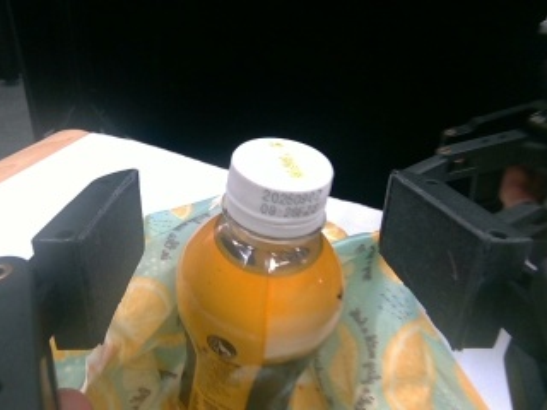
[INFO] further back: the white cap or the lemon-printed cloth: the lemon-printed cloth
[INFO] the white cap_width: 28 millimetres
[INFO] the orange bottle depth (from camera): 110 millimetres
